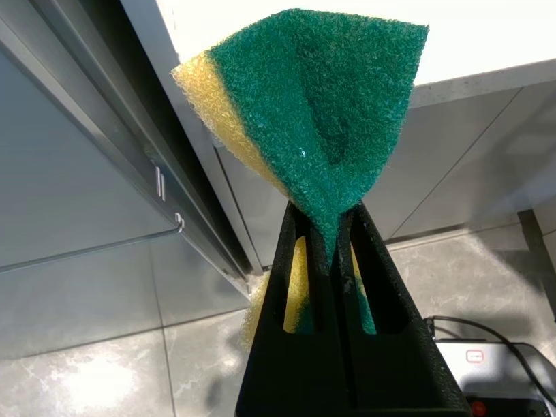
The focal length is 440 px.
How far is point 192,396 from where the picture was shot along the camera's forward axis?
1.039m

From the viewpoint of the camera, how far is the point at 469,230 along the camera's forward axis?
1.183m

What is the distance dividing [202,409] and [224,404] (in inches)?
2.03

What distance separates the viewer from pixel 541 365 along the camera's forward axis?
826mm

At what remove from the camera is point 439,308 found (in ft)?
3.632

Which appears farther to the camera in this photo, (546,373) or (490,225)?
(490,225)

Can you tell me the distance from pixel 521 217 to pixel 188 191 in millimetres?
1031

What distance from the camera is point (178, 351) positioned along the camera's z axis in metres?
1.078

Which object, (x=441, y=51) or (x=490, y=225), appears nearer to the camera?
(x=441, y=51)

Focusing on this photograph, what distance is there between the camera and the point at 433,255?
3.810 feet

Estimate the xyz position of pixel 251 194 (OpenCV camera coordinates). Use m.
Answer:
(-0.030, -0.016, 0.529)

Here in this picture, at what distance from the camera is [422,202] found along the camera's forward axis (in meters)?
0.783

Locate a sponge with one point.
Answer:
[315,108]

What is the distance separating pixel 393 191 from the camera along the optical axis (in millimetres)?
684

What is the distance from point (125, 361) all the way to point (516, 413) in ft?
2.817

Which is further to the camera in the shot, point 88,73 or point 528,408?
point 528,408

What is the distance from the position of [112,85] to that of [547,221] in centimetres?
107.9

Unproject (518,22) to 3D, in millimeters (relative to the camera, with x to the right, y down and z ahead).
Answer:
(203, -157, 367)
